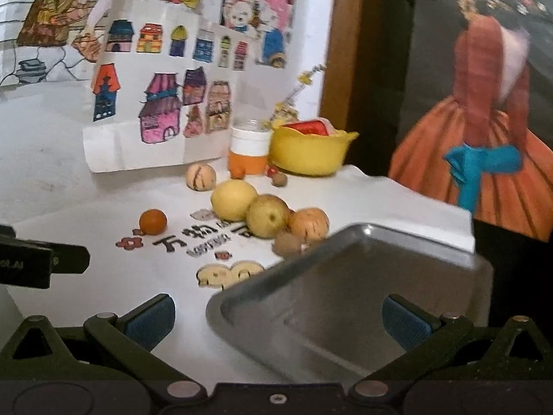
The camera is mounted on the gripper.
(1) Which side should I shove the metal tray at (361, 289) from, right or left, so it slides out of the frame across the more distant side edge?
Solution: right
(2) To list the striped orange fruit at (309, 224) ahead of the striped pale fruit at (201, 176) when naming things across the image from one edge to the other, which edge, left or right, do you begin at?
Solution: right
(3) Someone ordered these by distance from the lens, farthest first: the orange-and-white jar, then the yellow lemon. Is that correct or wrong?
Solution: correct
